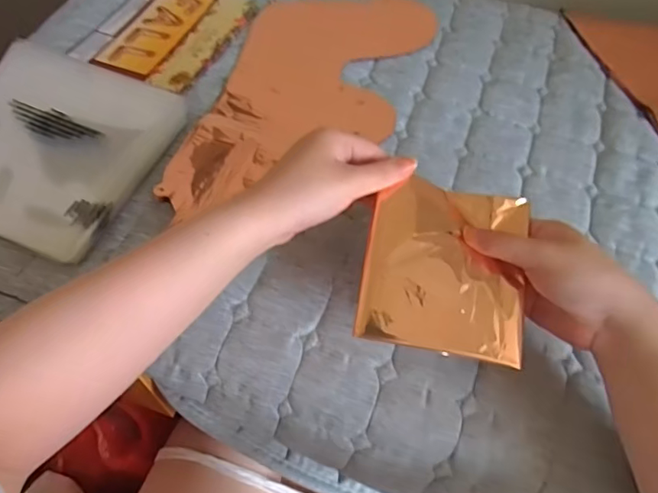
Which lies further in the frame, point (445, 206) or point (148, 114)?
point (148, 114)

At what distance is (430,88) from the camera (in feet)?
1.95

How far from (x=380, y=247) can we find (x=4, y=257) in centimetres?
34.1

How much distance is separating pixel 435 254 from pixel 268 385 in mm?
168

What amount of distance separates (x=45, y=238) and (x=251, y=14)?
39.1 centimetres

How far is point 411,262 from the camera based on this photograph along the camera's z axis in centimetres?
39.0

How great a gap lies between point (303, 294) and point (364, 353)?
7.4cm

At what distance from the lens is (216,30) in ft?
2.09

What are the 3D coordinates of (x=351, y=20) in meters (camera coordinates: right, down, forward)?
(0.029, -0.287, 0.653)

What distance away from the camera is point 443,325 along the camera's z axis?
38.4cm

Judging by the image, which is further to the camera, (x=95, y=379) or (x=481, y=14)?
(x=481, y=14)

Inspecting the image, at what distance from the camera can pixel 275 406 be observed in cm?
41.6

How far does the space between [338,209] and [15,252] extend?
305 mm

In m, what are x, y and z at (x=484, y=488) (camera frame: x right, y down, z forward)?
(0.117, 0.184, 0.397)

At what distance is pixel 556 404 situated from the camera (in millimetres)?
399

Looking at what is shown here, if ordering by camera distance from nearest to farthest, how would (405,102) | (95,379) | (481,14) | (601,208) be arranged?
(95,379) < (601,208) < (405,102) < (481,14)

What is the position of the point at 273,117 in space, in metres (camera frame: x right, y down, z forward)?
(-0.062, -0.143, 0.564)

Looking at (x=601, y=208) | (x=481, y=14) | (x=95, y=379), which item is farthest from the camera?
(x=481, y=14)

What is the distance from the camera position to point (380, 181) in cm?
39.0

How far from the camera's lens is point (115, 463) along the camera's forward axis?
588 mm

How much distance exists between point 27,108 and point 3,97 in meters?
0.03

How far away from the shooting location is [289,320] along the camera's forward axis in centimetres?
43.0

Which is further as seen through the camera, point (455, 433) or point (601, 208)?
point (601, 208)
